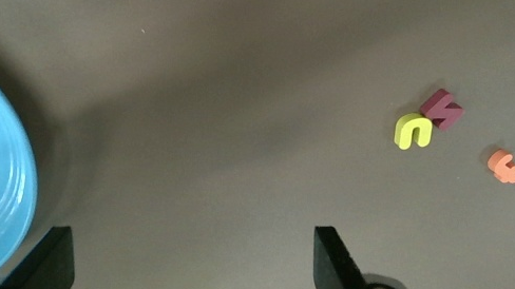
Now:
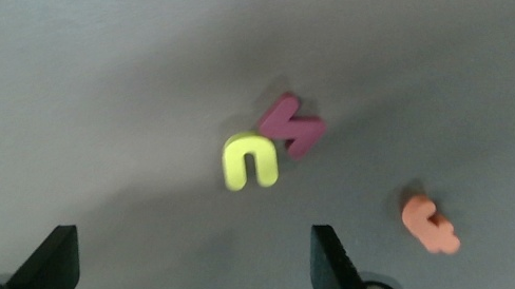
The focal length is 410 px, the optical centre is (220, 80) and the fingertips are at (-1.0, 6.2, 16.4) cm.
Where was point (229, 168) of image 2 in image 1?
[402, 136]
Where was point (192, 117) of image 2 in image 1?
[383, 104]
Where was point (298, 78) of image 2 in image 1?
[450, 79]
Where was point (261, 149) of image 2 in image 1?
[424, 125]
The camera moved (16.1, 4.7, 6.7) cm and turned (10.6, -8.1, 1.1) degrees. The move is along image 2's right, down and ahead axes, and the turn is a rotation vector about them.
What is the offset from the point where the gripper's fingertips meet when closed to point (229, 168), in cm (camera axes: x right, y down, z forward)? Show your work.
In image 1: (402, 136)
Lens distortion: small
With the camera's turn undone = (402, 136) rotated by (-10.6, 8.1, -1.1) degrees = (489, 220)
Disparity in x = 489 - 229 = 260 px
Pixels from centre = 489 - 220 = 269 px
Depth = (focal length * move right - pixels from centre * move ahead) / disparity = (410 * 16.1 - 269 * 6.7) / 260 = (6601 - 1802.3) / 260 = 4798.7 / 260 = 18.5 cm
Right of the camera = (x - centre x) * depth / focal length = (229 - 220) * 18.5 / 410 = 0.4 cm
Down from the camera = (y - centre y) * depth / focal length = (168 - 80) * 18.5 / 410 = 4.0 cm
From the fingertips = (right, down, depth) - fingertips = (0.4, 4.0, 18.5) - (-1.0, 6.2, 16.4) = (1.4, -2.2, 2.1) cm
Is that point where the fingertips would close? no
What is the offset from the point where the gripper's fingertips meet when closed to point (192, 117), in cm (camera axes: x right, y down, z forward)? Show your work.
In image 1: (383, 104)
Lens distortion: small
With the camera's turn undone = (383, 104) rotated by (-10.6, 8.1, -1.1) degrees = (462, 182)
Disparity in x = 462 - 192 = 270 px
Pixels from centre = 462 - 220 = 242 px
Depth = (focal length * move right - pixels from centre * move ahead) / disparity = (410 * 16.1 - 242 * 6.7) / 270 = (6601 - 1621.4) / 270 = 4979.6 / 270 = 18.4 cm
Right of the camera = (x - centre x) * depth / focal length = (192 - 220) * 18.4 / 410 = -1.3 cm
Down from the camera = (y - centre y) * depth / focal length = (117 - 80) * 18.4 / 410 = 1.7 cm
From the fingertips = (right, down, depth) - fingertips = (-1.3, 1.7, 18.4) - (-1.0, 6.2, 16.4) = (-0.3, -4.5, 2.0) cm
Is that point where the fingertips would close? no
